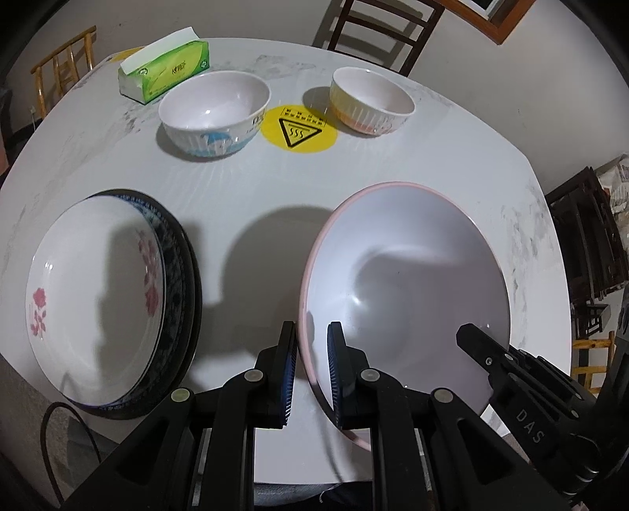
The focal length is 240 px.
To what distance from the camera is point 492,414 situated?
0.667 feet

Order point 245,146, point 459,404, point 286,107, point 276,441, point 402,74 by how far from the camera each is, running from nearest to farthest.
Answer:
point 459,404, point 276,441, point 245,146, point 286,107, point 402,74

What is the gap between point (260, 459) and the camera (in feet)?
0.490

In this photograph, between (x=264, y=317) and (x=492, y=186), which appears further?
(x=492, y=186)

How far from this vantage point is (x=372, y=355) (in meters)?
0.172

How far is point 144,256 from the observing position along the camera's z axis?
0.157m

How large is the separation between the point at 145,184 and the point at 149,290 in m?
0.125

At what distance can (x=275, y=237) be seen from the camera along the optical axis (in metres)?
0.212

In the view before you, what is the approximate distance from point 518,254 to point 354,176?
0.316 m

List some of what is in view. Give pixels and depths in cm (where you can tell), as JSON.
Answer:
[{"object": "green tissue pack", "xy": [165, 70]}, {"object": "yellow round warning sticker", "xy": [299, 128], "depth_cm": 26.2}, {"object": "dark blue-patterned plate", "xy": [181, 283], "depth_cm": 15.7}]

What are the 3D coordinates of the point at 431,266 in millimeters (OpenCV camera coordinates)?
(91, 0, 171)

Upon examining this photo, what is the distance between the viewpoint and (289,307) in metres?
0.196

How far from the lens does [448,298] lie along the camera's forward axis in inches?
6.64

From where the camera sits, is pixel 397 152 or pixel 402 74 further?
pixel 402 74

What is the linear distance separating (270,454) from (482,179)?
0.490 meters

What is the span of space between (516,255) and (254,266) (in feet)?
1.319

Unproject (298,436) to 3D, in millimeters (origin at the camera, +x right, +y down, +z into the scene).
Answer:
(-13, 139, 163)

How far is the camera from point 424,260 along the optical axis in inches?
6.72
